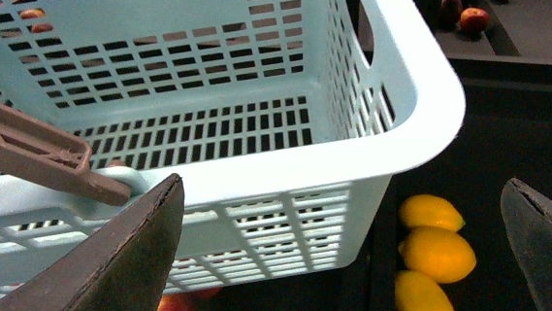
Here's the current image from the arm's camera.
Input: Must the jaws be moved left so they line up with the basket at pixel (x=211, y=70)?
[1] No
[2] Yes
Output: 2
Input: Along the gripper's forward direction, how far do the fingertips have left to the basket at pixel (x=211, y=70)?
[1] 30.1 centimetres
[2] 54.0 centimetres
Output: 1
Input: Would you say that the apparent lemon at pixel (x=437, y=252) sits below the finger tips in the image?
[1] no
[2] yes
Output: 2
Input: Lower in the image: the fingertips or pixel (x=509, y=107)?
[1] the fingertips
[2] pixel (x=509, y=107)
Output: 1
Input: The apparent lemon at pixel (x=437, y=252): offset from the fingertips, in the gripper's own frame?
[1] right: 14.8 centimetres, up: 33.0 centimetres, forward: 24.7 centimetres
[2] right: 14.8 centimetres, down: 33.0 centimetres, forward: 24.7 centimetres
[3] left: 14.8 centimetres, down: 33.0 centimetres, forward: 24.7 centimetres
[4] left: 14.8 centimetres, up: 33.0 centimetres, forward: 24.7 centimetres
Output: 2
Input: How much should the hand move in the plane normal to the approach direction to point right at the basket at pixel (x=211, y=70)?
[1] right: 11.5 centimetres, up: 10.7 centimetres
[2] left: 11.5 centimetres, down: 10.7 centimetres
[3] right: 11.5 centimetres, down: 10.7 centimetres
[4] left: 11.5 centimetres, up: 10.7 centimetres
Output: 2
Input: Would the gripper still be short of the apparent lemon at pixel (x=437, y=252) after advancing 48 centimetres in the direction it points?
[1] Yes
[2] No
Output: 2
